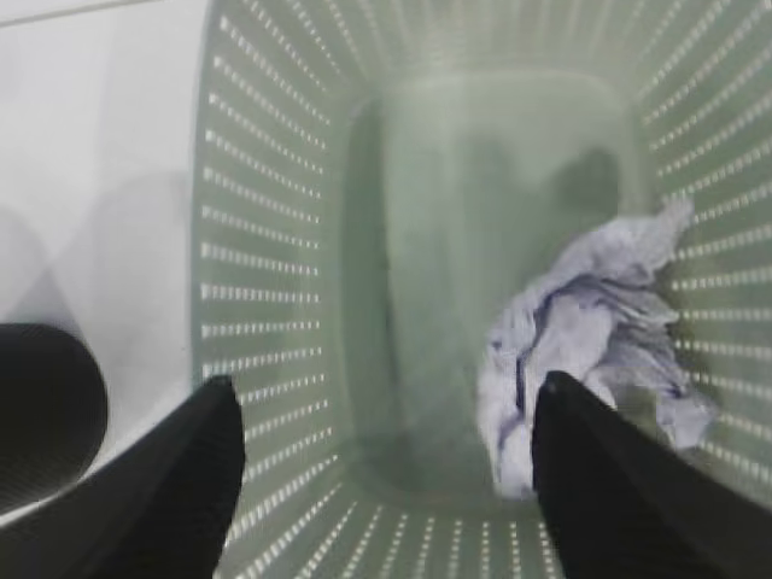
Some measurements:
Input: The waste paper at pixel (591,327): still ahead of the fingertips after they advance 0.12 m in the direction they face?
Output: no
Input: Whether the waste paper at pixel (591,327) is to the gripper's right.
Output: yes
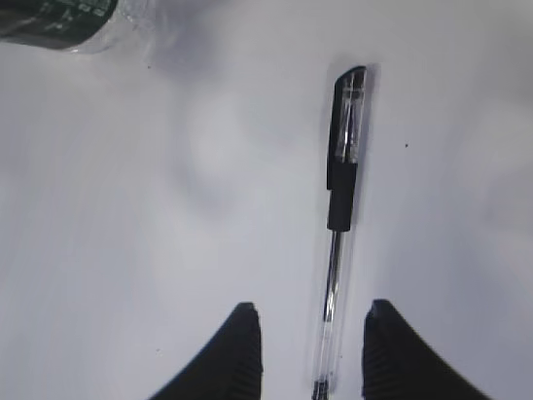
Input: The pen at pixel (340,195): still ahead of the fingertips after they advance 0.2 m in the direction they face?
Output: no
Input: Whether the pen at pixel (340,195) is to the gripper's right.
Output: yes
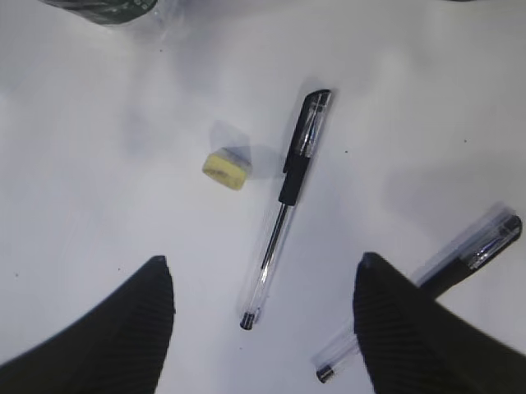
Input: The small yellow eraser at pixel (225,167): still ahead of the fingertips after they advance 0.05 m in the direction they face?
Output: yes
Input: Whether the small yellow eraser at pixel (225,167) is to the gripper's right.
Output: no
